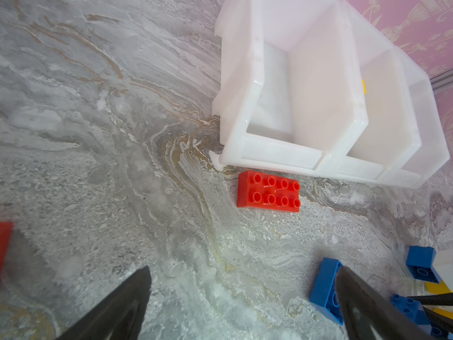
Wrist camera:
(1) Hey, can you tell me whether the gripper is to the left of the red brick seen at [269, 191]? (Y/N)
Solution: Y.
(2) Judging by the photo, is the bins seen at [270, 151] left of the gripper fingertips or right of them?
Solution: Right.
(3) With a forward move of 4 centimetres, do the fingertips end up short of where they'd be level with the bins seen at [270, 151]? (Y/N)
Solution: Y.
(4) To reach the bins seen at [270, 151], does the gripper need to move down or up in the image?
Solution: Up.
